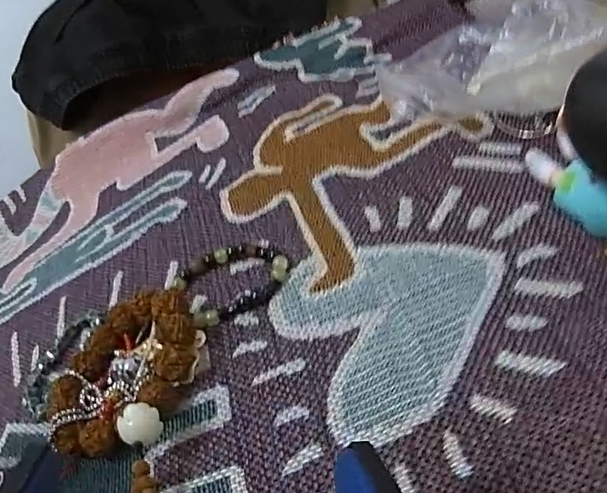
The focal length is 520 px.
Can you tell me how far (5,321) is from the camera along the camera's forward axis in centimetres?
35.2

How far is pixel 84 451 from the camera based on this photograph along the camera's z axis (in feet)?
0.718

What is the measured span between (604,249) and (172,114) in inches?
15.01

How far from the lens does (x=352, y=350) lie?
0.219 meters

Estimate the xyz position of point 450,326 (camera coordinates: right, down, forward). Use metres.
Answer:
(0.062, 0.031, 0.209)

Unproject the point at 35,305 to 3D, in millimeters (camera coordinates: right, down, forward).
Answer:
(-200, 41, 349)

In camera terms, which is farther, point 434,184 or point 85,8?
point 85,8

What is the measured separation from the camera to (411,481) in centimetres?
16.6

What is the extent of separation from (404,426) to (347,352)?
0.151 ft

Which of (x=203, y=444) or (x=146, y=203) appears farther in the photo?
(x=146, y=203)

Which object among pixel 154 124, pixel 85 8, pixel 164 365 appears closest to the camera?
pixel 164 365

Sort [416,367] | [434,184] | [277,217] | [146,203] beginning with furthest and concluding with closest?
[146,203]
[277,217]
[434,184]
[416,367]

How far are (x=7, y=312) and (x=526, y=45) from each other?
0.403m

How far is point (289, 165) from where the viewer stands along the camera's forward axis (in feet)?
1.128

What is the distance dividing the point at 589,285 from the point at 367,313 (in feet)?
0.333

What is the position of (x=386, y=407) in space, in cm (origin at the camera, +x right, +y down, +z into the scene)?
(3.4, 6.1, 19.3)

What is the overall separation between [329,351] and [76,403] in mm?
132

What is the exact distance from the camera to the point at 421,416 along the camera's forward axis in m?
0.185

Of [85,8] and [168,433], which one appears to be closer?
[168,433]

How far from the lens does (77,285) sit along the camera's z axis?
0.343 m

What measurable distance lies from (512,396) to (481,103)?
0.471ft

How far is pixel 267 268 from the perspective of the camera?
0.918ft

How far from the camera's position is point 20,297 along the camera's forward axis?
369 mm
